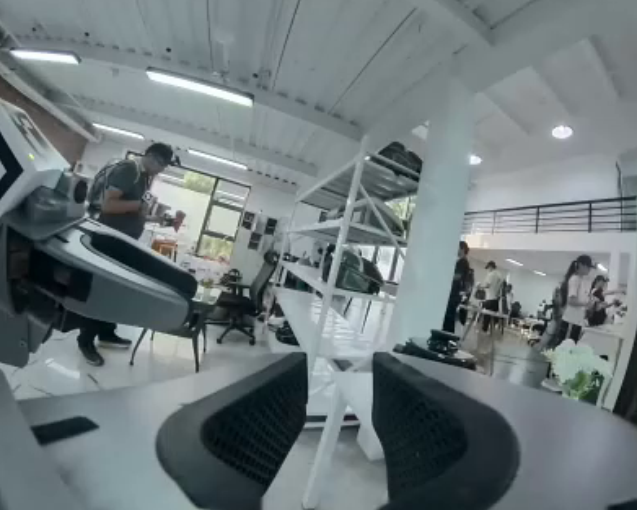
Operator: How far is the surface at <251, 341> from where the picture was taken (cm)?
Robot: In this image, the depth of the surface at <251, 341> is roughly 290.1 cm.
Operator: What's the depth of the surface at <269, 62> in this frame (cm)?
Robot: From the lens, the surface at <269, 62> is about 204.3 cm away.
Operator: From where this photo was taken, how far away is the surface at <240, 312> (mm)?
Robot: The surface at <240, 312> sits 2951 mm from the camera.
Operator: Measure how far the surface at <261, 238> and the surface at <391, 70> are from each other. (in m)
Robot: From the surface at <261, 238> to the surface at <391, 70> it is 3.991 m.
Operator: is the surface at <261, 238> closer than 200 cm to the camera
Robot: No
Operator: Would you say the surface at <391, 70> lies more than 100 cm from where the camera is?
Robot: Yes
